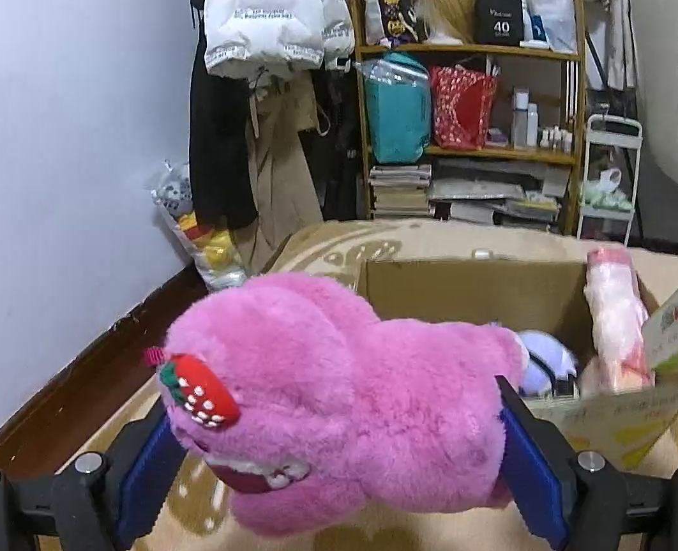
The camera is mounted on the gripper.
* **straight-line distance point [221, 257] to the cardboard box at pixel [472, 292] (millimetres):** 1012
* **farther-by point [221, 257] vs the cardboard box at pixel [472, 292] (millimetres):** 887
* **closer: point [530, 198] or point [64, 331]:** point [64, 331]
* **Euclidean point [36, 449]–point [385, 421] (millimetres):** 1157
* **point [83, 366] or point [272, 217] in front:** point [83, 366]
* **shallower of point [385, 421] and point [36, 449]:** point [385, 421]
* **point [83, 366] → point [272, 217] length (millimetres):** 747
